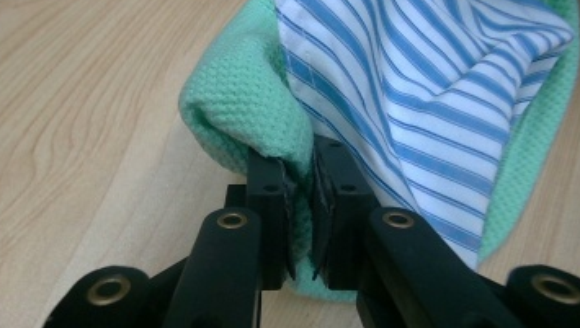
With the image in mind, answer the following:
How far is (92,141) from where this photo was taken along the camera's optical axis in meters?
0.146

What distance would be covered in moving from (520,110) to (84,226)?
17.9cm

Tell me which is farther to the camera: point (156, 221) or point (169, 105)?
point (169, 105)

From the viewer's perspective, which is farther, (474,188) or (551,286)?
(474,188)

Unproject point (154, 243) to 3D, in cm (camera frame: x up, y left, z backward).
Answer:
(-3.0, 5.1, -12.9)

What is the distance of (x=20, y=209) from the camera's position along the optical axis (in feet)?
0.429

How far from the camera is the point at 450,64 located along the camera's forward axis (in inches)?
5.50

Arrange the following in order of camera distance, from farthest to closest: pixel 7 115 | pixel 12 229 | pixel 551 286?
pixel 7 115
pixel 12 229
pixel 551 286

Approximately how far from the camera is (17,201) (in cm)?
13.2

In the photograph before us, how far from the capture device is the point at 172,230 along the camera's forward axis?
13.2 cm

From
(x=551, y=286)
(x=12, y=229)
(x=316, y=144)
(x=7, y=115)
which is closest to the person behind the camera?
(x=551, y=286)

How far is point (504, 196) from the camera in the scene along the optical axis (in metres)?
0.133

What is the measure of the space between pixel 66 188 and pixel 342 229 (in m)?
0.116

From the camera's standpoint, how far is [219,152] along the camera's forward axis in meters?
0.105

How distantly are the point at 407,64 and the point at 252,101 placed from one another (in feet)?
0.239

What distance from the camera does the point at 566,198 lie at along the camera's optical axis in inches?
5.98

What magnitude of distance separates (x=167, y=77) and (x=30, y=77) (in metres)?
0.064

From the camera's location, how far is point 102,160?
0.142m

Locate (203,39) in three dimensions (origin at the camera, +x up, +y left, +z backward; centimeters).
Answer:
(6.2, 4.3, -17.5)

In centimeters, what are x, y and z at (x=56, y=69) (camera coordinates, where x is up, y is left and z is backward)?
(4.5, 11.1, -16.1)

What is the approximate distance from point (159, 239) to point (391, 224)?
92 millimetres

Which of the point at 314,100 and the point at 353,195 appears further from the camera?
the point at 314,100
